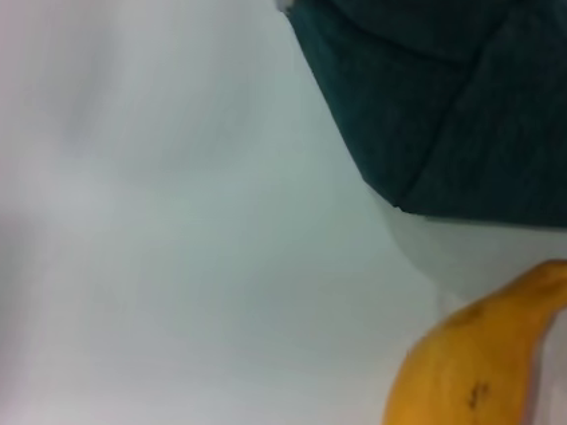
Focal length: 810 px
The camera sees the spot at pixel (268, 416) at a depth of 29 centimetres.
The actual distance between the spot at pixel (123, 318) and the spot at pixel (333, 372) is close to 8 centimetres.
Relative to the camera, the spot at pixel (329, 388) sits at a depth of 28 centimetres.
